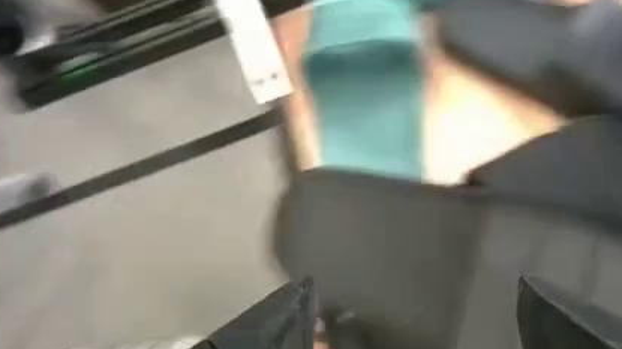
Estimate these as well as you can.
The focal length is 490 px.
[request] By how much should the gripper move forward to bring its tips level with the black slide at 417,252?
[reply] Around 14.8 cm to go.
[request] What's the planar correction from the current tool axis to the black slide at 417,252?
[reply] Move the gripper 0.8 cm right and 5.9 cm down.
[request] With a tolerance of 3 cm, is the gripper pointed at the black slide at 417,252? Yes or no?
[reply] No
